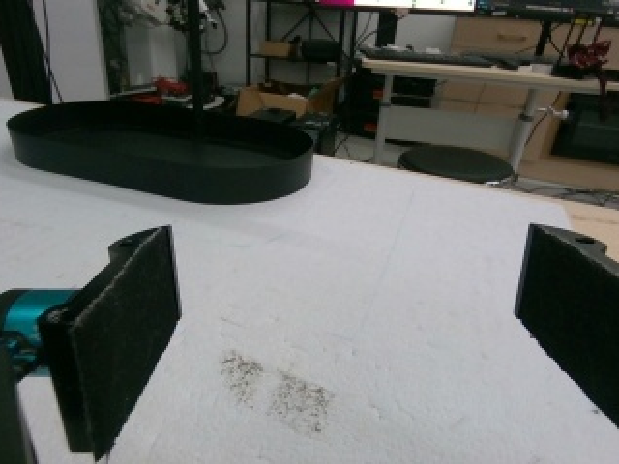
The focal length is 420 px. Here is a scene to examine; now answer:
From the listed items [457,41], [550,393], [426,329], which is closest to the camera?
[550,393]

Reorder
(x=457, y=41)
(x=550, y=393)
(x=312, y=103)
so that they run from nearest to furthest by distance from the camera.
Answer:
(x=550, y=393)
(x=457, y=41)
(x=312, y=103)

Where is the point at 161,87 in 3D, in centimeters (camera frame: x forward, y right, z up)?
(269.2, -95.7, 93.2)

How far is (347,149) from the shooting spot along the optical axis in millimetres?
2473

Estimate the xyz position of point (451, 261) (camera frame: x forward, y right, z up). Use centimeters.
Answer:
(27.0, 9.1, -1.9)

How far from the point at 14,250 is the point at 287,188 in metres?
0.192

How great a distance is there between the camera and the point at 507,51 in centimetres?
215.7

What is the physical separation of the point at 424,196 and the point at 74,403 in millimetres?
339

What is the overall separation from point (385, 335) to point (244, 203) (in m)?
0.169

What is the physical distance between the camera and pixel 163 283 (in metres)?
0.093

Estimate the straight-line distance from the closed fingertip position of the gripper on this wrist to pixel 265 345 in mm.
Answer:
96

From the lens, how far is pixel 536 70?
137.1cm

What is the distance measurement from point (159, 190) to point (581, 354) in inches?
12.06

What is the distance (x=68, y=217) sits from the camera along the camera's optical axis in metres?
0.290

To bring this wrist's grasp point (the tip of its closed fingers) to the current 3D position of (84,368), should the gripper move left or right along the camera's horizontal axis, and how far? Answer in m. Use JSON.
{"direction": "left", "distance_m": 0.041}

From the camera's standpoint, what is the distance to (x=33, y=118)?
42.4 centimetres

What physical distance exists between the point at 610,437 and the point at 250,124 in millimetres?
389

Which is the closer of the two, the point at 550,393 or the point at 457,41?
the point at 550,393

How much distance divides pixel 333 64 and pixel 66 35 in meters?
1.748

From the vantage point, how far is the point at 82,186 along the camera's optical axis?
338 mm

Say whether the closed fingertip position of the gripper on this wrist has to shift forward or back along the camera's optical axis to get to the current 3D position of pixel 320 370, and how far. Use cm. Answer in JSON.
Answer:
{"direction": "forward", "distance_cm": 6.9}

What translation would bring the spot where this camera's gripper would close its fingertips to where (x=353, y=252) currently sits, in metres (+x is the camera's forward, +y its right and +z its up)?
(0.161, 0.021, -0.005)

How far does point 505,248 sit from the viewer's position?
291mm

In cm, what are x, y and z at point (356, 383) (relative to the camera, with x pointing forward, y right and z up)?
(17.5, 2.0, -6.4)

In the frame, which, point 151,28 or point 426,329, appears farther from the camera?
point 151,28

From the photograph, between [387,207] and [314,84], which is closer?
[387,207]

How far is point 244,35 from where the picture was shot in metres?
3.120
